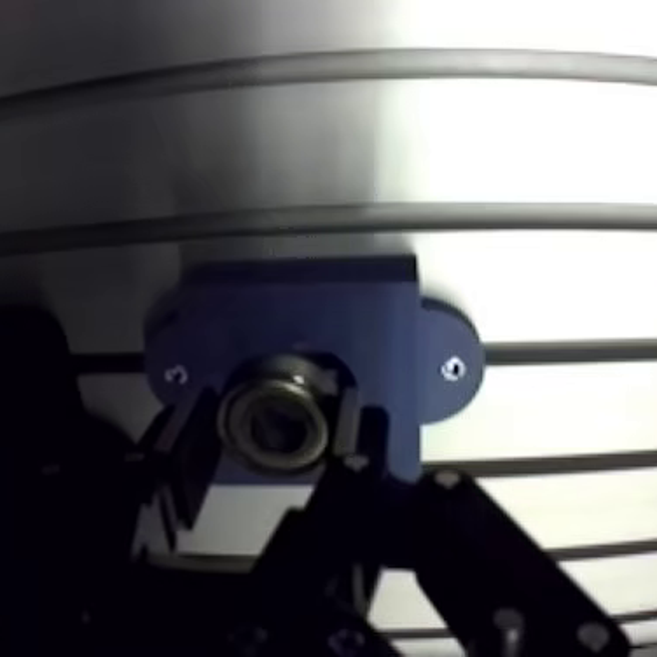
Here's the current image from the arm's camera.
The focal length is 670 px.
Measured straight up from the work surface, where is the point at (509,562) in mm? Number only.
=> 132
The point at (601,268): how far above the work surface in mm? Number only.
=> 0
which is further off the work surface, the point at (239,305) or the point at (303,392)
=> point at (303,392)
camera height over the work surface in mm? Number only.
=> 210
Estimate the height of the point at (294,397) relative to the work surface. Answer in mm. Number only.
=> 59
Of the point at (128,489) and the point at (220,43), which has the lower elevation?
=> point at (220,43)
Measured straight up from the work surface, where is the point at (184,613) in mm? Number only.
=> 145
